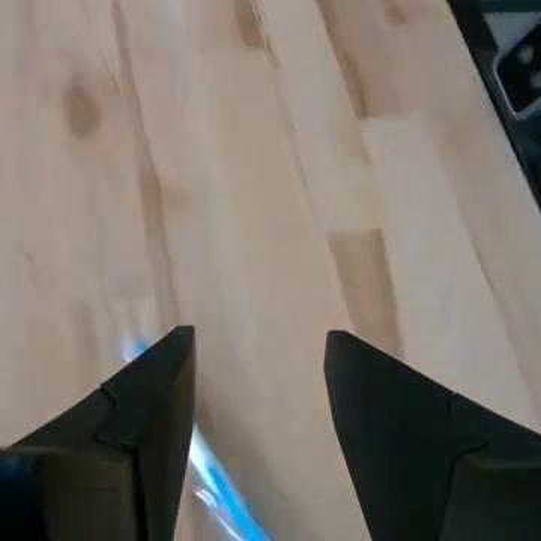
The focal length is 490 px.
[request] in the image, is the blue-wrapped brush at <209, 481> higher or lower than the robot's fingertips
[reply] The blue-wrapped brush at <209, 481> is lower in the image.
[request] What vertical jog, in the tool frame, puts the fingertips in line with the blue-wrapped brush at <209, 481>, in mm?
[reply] Shift 99 mm down.
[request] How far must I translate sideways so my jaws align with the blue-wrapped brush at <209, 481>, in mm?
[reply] That's 15 mm to the left.
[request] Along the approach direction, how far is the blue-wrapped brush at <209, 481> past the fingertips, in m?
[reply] Approximately 0.069 m.
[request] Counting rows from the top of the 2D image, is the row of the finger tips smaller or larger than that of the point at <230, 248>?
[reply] The row number is larger for the finger tips.
